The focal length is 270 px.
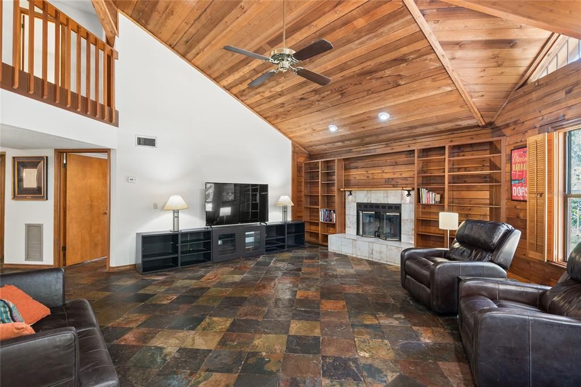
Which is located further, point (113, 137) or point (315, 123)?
point (315, 123)

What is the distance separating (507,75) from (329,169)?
3977 mm

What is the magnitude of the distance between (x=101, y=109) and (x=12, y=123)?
1425 mm

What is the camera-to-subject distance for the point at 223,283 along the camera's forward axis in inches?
158

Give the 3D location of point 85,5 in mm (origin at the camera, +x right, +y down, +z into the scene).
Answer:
(-3659, -3370, 4906)

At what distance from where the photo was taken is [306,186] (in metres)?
7.46

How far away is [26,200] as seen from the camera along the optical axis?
183 inches

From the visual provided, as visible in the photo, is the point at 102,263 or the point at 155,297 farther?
the point at 102,263

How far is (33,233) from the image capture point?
4.66m

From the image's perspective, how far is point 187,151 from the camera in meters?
5.38

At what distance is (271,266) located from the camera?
196 inches

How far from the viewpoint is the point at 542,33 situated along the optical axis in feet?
9.81

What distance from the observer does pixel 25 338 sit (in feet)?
4.14

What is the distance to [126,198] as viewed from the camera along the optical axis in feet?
15.4

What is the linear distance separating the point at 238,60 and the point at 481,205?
4.76 meters

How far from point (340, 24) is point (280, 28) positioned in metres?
0.87

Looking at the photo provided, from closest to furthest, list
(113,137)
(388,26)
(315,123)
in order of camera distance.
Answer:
(388,26) → (113,137) → (315,123)

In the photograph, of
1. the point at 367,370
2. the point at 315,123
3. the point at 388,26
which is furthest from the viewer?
the point at 315,123

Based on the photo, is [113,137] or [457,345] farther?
[113,137]

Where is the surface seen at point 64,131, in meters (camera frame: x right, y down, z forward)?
(-2.99, -0.82, 3.62)

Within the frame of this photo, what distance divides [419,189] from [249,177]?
3552 millimetres

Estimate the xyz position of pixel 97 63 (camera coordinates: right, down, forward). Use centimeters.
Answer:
(-291, -197, 413)

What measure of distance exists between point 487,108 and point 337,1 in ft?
9.11
